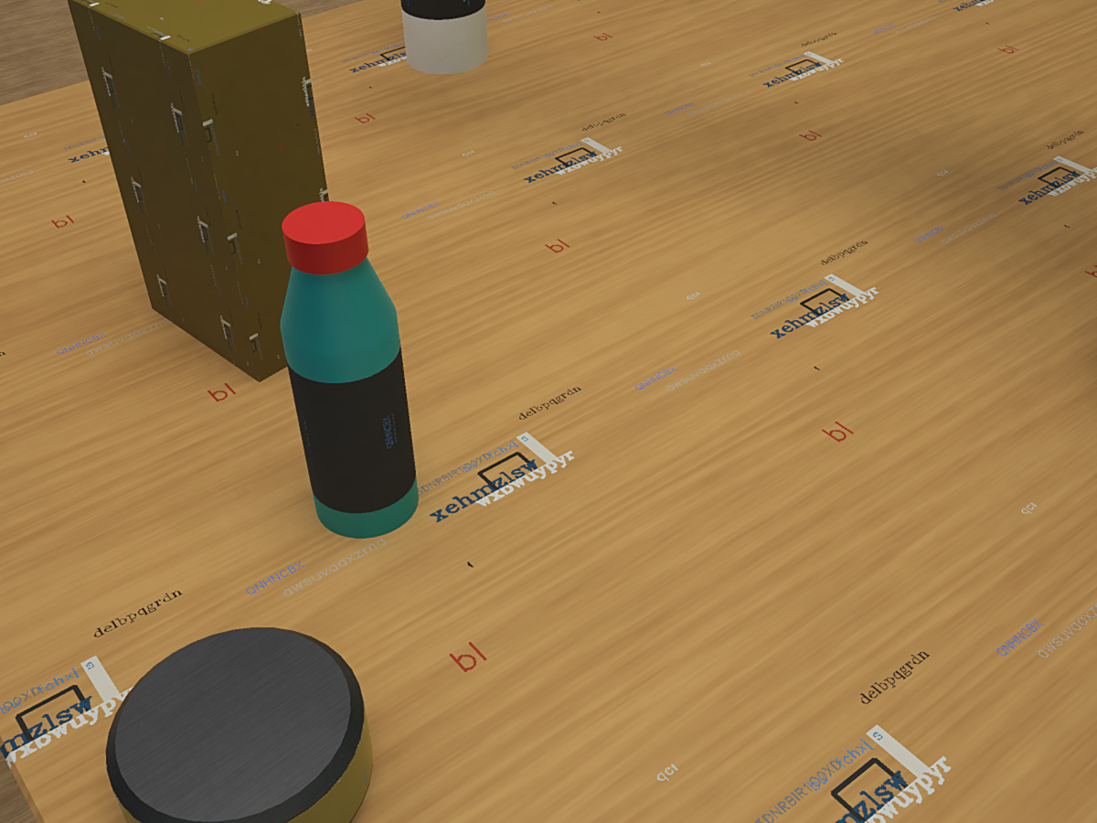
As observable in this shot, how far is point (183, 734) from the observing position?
1.314 ft

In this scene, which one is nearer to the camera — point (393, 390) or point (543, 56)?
point (393, 390)

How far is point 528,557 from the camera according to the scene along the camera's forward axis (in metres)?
0.507

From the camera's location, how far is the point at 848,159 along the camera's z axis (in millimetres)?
765

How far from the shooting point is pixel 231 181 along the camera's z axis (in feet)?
1.756

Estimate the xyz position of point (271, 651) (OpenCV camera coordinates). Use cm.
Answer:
(-9.7, 8.4, 42.7)

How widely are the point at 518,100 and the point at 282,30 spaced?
0.335 m

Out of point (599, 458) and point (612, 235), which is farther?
point (612, 235)

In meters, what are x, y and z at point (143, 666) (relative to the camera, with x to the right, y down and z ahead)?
(-0.155, 0.098, 0.467)

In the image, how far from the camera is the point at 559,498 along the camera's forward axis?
0.534m

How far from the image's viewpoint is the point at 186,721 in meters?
0.404

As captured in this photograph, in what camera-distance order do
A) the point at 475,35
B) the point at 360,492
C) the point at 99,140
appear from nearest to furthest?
the point at 360,492, the point at 99,140, the point at 475,35

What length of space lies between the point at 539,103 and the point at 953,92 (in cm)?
28.3

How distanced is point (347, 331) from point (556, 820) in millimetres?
189

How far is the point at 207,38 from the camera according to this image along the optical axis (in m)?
0.502

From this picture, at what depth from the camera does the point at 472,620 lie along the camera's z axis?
0.481m

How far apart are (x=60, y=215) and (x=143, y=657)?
0.362 m
